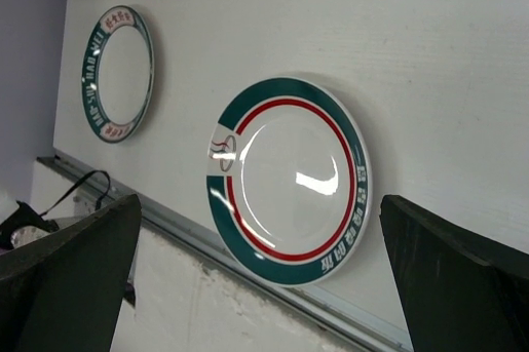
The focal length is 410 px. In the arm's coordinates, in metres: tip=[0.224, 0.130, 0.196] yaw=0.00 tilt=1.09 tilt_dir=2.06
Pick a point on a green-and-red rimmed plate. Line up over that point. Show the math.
Green-and-red rimmed plate: at (290, 184)
Going straight down, the gripper lands at: (442, 183)
Offset right in the image ≈ -0.144 m
Offset up in the image ≈ -0.004 m
Image right, in the arm's axes = (cos(yaw), sin(yaw)) = (cos(0.00), sin(0.00)) = (1.000, 0.000)
Image up, in the arm's axes = (-sin(yaw), cos(yaw)) = (0.000, 1.000)
Move = offset right · image right + offset up · image up = -0.144 · (1.000, 0.000) + (-0.004) · (0.000, 1.000) = (-0.144, -0.004) m
Target = tip + move = (0.224, 0.130) + (-0.144, -0.004) = (0.080, 0.126) m
Length of the move = √((-0.144)² + (-0.004)²) = 0.144 m
Lined up to begin with (within 0.02 m)? 0.144 ≥ 0.02, so no
